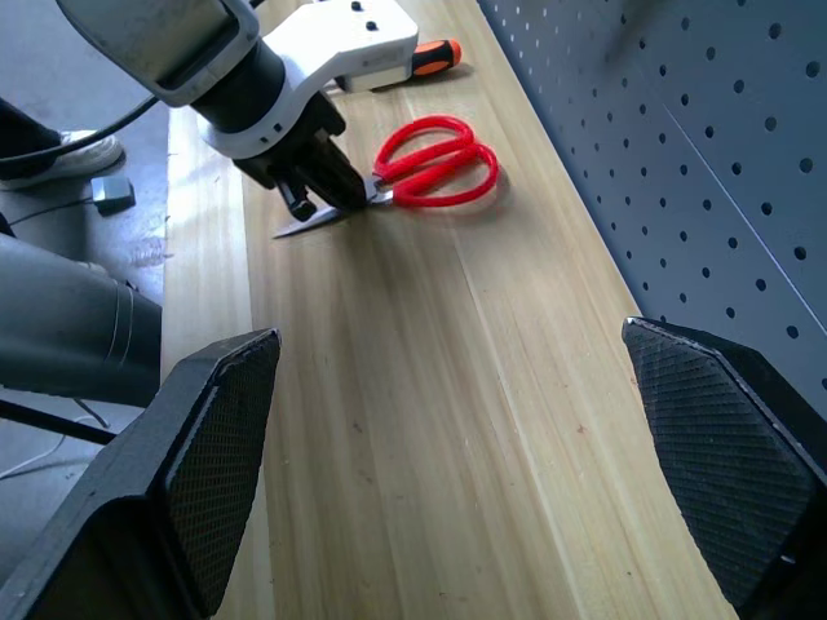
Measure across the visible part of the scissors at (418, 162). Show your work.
Real span: about 8.9 cm
Opposite edges: (375, 162), (498, 162)
Apparent span = 498 - 375 = 123 px
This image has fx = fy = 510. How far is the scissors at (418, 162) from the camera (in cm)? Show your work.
Distance from the camera = focal length * real span / apparent span = 510 * 8.9 / 123 = 36.9 cm
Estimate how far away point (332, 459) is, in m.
0.267
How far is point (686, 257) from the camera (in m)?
0.273
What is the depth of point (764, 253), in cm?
21.8
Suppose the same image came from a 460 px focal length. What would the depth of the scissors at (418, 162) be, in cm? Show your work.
Distance from the camera = focal length * real span / apparent span = 460 * 8.9 / 123 = 33.3 cm
